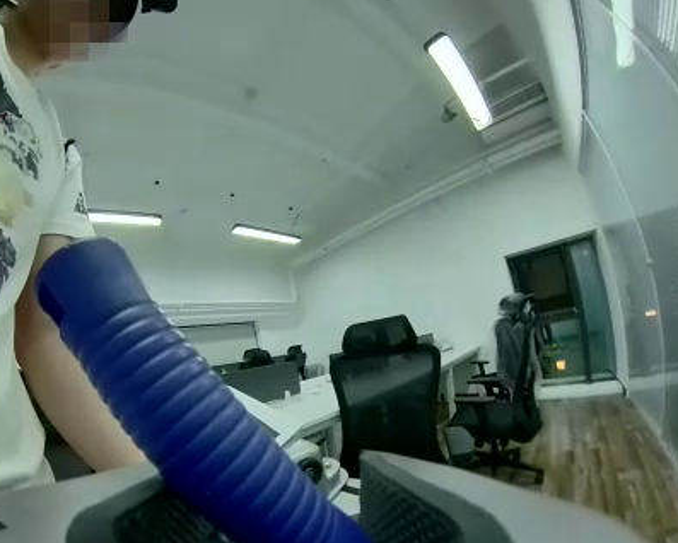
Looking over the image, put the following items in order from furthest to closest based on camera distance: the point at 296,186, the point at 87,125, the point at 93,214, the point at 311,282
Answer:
the point at 311,282 → the point at 296,186 → the point at 93,214 → the point at 87,125

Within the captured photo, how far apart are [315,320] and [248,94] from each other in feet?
13.596

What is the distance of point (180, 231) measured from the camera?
4.207 m

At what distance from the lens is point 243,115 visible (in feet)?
8.807

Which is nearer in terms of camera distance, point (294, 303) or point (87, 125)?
point (87, 125)

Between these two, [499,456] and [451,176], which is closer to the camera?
[499,456]

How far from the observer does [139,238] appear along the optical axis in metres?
3.682

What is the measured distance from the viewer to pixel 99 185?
2593 millimetres

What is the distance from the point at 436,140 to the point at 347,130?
1386 millimetres

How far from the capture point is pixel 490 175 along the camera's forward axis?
3603 millimetres

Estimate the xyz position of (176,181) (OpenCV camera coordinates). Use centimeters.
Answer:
(-220.4, -138.0, 319.5)

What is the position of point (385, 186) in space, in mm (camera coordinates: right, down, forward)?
(825, -1487, 4660)

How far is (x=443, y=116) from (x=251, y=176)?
101.09 inches

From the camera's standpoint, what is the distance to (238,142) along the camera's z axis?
3023 millimetres

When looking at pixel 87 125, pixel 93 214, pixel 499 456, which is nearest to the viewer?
pixel 499 456

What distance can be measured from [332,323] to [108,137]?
4.640 metres

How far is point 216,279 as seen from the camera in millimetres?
4585

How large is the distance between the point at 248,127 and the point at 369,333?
2802 millimetres

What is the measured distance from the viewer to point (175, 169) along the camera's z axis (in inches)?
118.31

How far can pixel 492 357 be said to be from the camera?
3306 mm

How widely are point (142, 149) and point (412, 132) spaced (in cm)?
349.0

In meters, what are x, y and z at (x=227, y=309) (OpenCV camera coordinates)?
(-2.112, 0.693, 4.577)

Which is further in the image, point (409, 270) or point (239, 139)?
point (409, 270)
